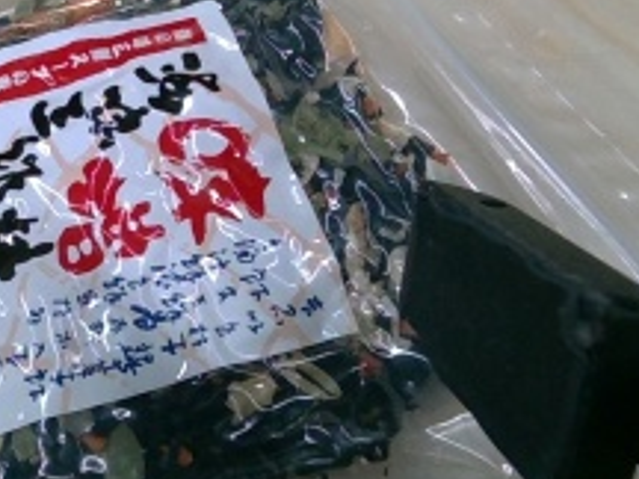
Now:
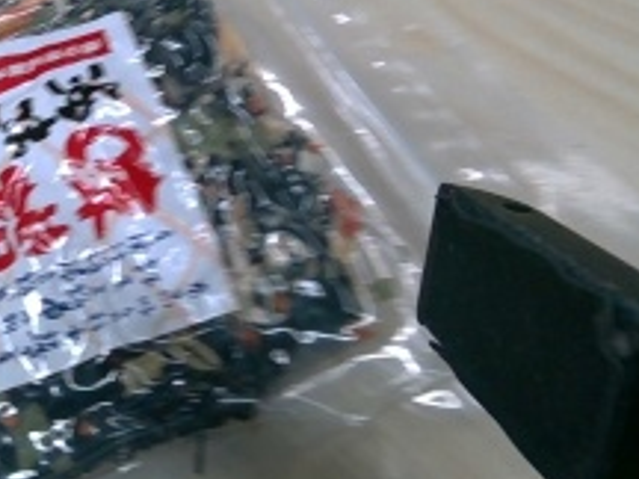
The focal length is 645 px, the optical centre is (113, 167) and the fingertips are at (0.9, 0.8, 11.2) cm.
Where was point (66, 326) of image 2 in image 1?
[161, 339]
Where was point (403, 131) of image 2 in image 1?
[541, 144]
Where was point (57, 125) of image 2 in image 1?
[149, 116]
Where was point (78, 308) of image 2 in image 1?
[175, 320]
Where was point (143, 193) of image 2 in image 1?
[248, 195]
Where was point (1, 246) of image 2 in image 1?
[85, 245]
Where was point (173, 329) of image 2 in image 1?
[285, 350]
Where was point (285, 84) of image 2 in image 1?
[401, 86]
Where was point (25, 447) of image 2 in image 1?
[113, 475]
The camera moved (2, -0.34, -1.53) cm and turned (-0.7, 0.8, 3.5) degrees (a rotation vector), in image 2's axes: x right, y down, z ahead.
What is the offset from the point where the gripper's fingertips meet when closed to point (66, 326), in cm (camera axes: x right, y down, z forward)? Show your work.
In image 1: (161, 339)
Lens distortion: small
Without the rotation = (161, 339) rotated by (0.7, -0.8, -3.5) degrees = (162, 327)
Shift in x = 162 − 66 = 96 px
Pixels from centre = 162 − 113 = 49 px
Depth = (focal length × move right − pixels from centre × move ahead) ÷ shift = (645 × 2 − 49 × (-1.53)) ÷ 96 = (1290 − (-74.97)) ÷ 96 = 1364.97 ÷ 96 = 14.2 cm
Right of the camera = (x − centre x) × depth ÷ focal length = (66 − 113) × 14.2 ÷ 645 = -1.0 cm
Down from the camera = (y − centre y) × depth ÷ focal length = (326 − 167) × 14.2 ÷ 645 = 3.5 cm
Offset = (right, down, depth) − fingertips = (-1.0, 3.5, 14.2) − (0.9, 0.8, 11.2) = (-1.9, 2.7, 3.0) cm
Is that point where the fingertips would close? no
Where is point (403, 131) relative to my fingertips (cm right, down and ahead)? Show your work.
In image 1: (541, 144)
Lens distortion: small
Without the rotation = (541, 144) rotated by (0.7, -0.8, -3.5) degrees = (526, 111)
Shift in x = 526 − 403 = 123 px
Pixels from centre = 526 − 113 = 413 px
Depth = (focal length × move right − pixels from centre × move ahead) ÷ shift = (645 × 2 − 413 × (-1.53)) ÷ 123 = (1290 − (-631.89)) ÷ 123 = 1921.89 ÷ 123 = 15.6 cm
Right of the camera = (x − centre x) × depth ÷ focal length = (403 − 113) × 15.6 ÷ 645 = 7.0 cm
Down from the camera = (y − centre y) × depth ÷ focal length = (131 − 167) × 15.6 ÷ 645 = -0.9 cm
Offset = (right, down, depth) − fingertips = (7.0, -0.9, 15.6) − (0.9, 0.8, 11.2) = (6.1, -1.7, 4.4) cm
Is that point where the fingertips would close? no
